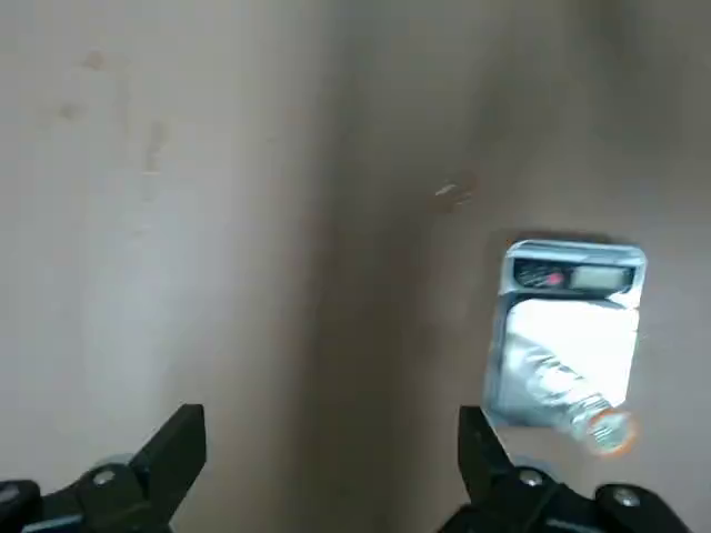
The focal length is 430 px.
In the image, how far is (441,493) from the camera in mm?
502

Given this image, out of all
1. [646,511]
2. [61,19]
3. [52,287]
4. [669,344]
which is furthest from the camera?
[669,344]

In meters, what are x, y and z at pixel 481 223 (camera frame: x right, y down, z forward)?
(0.128, -0.051, 0.445)

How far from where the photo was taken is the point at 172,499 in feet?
0.38

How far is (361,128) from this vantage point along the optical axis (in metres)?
0.42

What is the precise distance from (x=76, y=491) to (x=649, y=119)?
0.54 metres

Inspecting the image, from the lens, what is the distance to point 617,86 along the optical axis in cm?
42.7

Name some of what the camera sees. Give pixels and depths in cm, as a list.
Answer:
- balance (571, 291): 45.2 cm

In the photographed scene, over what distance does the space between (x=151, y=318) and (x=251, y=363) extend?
0.11 m

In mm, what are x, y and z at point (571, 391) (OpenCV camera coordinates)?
(234, 130, 467)

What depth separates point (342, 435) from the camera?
48.1 centimetres

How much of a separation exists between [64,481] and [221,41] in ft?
1.62

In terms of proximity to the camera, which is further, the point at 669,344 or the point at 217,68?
the point at 669,344

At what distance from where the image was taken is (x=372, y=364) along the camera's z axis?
18.40 inches

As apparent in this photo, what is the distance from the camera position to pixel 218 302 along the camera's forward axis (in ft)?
1.46

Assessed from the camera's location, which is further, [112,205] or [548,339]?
[548,339]

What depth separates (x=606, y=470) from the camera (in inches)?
20.02

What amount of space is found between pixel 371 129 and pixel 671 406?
0.47 meters
